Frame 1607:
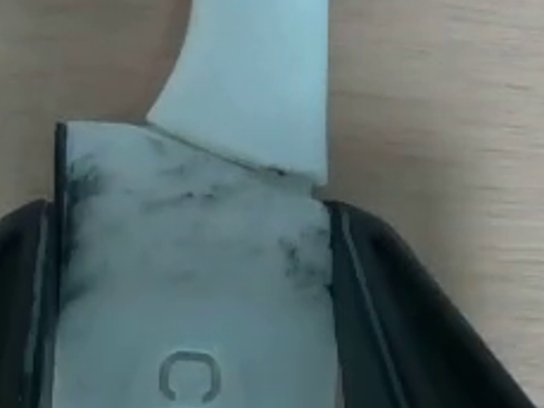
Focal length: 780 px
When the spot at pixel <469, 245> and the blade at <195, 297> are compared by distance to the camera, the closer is the blade at <195, 297>.
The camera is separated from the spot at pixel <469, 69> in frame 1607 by 0.152 meters.
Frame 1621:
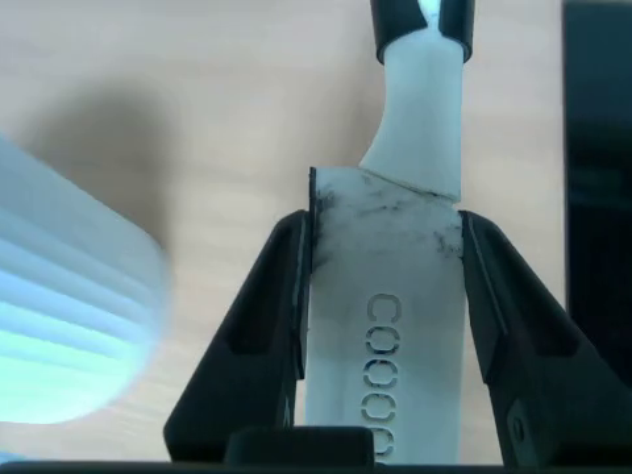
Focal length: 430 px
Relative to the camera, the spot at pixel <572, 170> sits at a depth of 0.337 meters.
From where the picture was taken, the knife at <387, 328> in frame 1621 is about 0.127 meters away.
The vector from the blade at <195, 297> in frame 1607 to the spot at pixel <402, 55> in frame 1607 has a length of 0.062 meters.
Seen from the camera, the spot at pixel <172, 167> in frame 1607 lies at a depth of 0.125 meters.
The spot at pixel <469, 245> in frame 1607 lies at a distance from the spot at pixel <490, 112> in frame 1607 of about 0.025 meters.
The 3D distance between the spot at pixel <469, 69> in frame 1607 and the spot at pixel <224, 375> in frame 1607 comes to 0.074 meters.
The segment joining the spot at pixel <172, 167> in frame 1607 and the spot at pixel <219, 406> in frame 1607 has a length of 0.038 meters.
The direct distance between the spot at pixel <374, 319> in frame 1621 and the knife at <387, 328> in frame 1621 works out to 0.005 meters.
